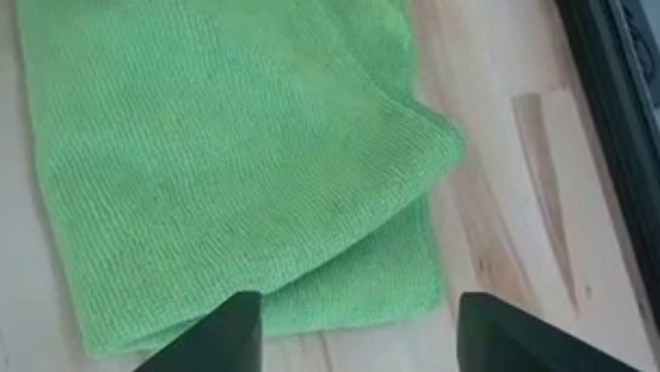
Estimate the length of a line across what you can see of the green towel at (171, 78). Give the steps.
Physical size: about 16.3 cm
Opposite edges: (28, 96), (414, 48)
Apparent size = sqrt((414 - 28)^2 + (96 - 48)^2) = 389 px
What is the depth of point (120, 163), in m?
0.247
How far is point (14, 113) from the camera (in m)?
0.250
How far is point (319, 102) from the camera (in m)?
0.275
